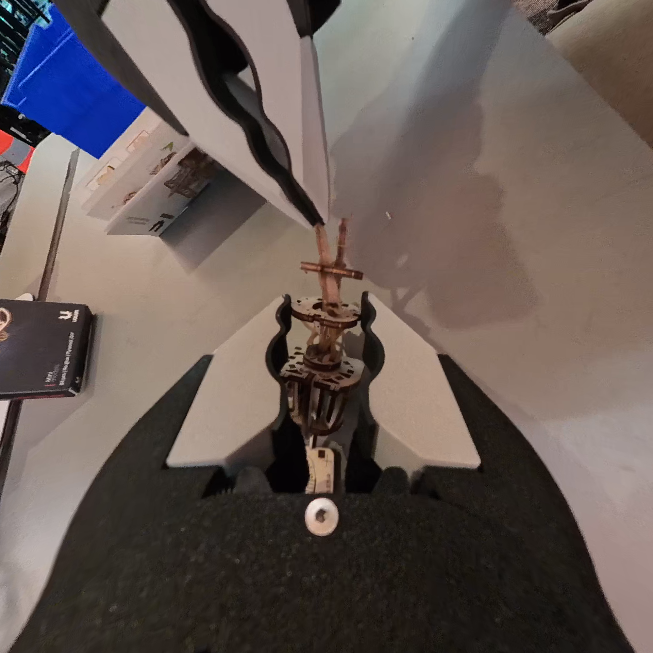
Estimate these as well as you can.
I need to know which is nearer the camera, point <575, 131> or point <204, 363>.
Point <204, 363>
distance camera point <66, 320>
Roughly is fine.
28cm
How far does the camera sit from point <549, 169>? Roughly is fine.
17cm
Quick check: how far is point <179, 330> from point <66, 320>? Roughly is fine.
13cm
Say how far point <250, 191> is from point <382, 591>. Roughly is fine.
30cm
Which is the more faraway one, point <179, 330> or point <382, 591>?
Point <179, 330>
